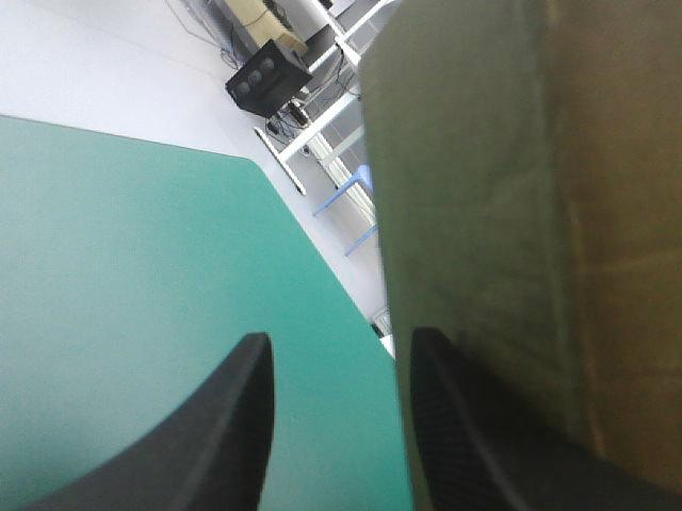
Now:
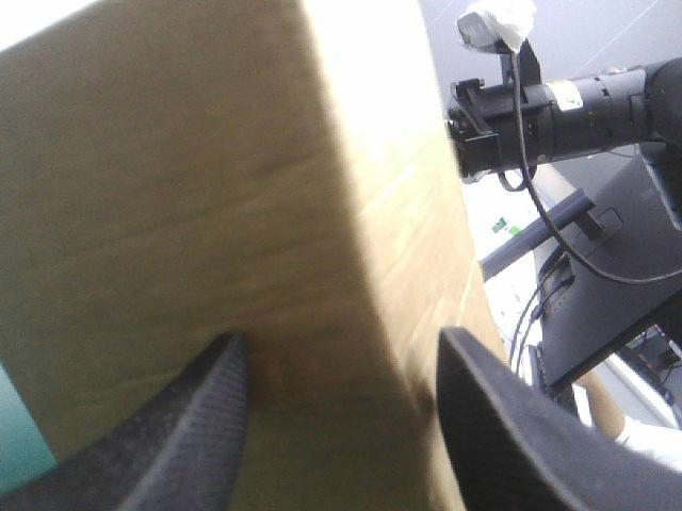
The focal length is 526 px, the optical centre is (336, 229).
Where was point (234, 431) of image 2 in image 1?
on the gripper
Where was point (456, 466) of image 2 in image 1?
on the gripper
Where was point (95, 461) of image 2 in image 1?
on the gripper
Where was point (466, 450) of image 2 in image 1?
on the gripper
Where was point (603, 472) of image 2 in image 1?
on the gripper
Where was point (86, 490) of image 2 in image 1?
on the gripper
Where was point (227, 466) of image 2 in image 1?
on the gripper
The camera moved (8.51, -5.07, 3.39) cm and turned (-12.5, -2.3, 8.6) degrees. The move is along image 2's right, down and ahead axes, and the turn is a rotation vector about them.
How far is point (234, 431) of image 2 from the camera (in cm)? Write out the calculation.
In image 1: it moves with the camera, so can't triangulate
Depth ≈ 10.6 cm
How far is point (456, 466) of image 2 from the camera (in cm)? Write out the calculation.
In image 1: it moves with the camera, so can't triangulate
Depth ≈ 10.6 cm
